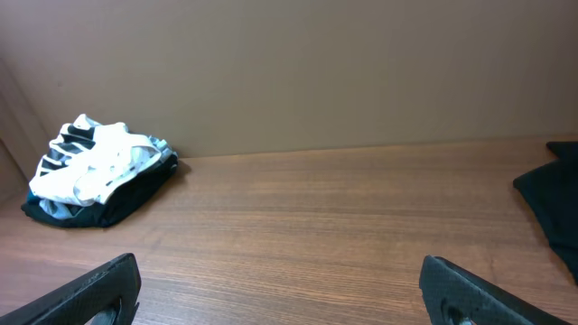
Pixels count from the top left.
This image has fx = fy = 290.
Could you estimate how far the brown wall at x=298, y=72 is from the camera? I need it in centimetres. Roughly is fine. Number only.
58
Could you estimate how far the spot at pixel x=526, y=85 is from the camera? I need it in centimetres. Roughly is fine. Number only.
48
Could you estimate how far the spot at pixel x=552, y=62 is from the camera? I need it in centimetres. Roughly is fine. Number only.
46
